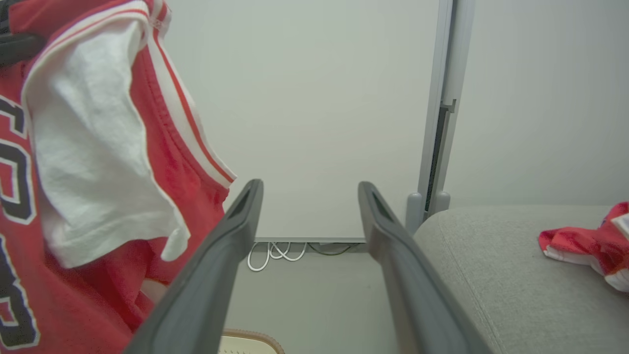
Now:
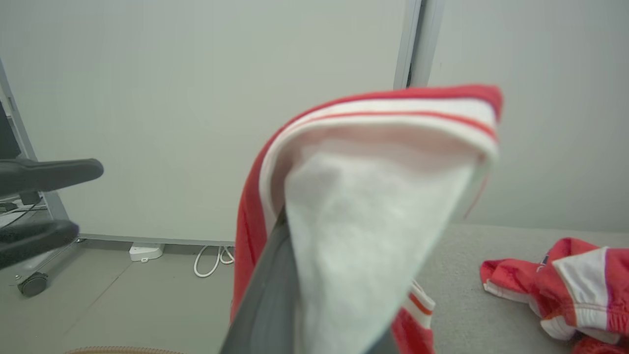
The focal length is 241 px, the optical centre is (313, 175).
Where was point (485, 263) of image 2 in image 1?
[543, 233]
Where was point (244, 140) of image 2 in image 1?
[291, 140]
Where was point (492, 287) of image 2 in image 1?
[552, 252]
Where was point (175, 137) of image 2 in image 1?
[229, 142]
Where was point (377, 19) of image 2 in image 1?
[412, 17]
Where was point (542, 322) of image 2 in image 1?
[607, 278]
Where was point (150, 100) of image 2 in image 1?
[207, 110]
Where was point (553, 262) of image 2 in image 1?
[612, 220]
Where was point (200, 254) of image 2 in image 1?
[252, 251]
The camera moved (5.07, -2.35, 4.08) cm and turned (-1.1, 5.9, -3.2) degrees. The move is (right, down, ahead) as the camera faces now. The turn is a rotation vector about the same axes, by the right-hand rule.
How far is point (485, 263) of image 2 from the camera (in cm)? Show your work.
Same point in image 1: (543, 233)
Lens distortion: too large to triangulate
Depth ≈ 30.1 cm
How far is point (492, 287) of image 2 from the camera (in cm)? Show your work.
Same point in image 1: (552, 252)
Lens distortion: too large to triangulate
Depth ≈ 26.1 cm
